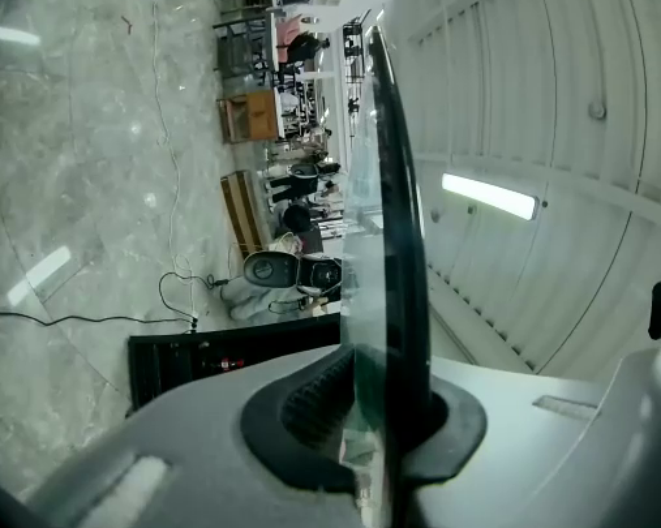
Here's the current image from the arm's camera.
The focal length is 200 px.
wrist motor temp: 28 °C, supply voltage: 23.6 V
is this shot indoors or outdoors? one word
Indoors
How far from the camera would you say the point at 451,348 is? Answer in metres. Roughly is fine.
2.1
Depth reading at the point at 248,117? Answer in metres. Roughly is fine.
1.9
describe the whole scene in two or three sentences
The view is turned on its side, with a pale, shiny floor on the left and a white ceiling with a lit lamp on the right. A dark upright part with a clear strip along it rises from a grey body in the foreground. Behind it are people, tables, boxes and other equipment, with cables running across the floor.
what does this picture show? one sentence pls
A sideways wide-angle view of a busy indoor workspace, with a dark gripper part in front and people and equipment in the background.
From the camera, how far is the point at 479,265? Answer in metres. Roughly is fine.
2.0
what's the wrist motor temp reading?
28 °C
